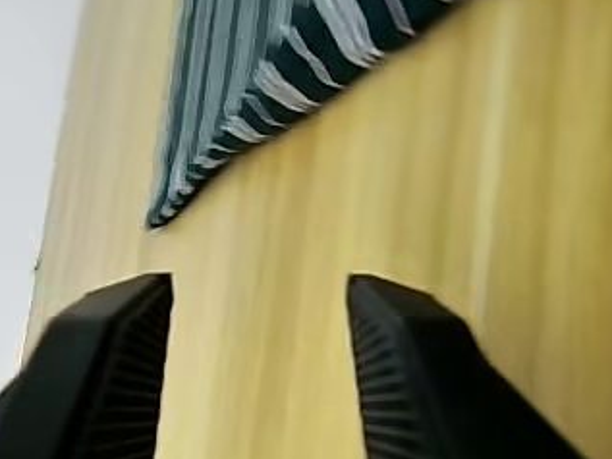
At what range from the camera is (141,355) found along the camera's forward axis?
0.248 ft

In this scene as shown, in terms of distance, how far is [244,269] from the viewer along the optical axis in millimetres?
246

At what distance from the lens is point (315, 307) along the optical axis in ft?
0.664

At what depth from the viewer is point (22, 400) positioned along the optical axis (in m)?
0.059

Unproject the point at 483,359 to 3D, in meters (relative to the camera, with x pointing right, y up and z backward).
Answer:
(0.021, -0.015, -0.071)

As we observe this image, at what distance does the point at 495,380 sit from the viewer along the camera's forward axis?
2.68 inches

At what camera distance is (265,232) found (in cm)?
23.7

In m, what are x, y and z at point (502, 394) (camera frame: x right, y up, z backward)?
(0.021, -0.018, -0.067)

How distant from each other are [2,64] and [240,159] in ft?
1.755

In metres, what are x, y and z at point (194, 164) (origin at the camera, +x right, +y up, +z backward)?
(-0.057, 0.033, -0.291)

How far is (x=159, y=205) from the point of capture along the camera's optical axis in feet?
1.113

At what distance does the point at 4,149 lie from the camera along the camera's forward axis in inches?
26.01

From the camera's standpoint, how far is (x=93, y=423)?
2.33 inches
